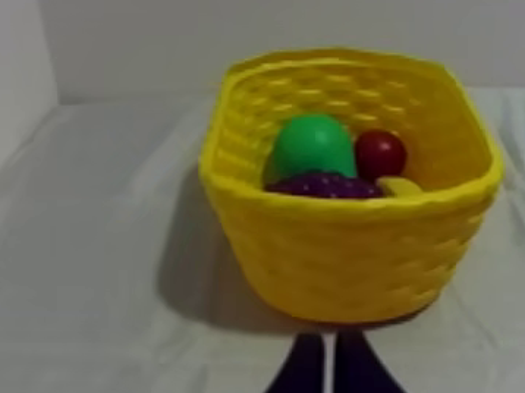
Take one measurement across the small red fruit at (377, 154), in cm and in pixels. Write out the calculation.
True span: about 4.3 cm
Opposite edges: (357, 158), (405, 150)
Span in pixels = sqrt((405 - 357)^2 + (158 - 150)^2) = 49 px
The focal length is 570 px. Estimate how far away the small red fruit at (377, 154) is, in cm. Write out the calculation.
Depth = focal length * true span / span in pixels = 570 * 4.3 / 49 = 50.0 cm
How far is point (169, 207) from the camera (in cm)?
50.7
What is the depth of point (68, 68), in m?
0.712
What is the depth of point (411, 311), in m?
0.380
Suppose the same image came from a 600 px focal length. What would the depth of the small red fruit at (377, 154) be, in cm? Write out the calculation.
Depth = focal length * true span / span in pixels = 600 * 4.3 / 49 = 52.7 cm
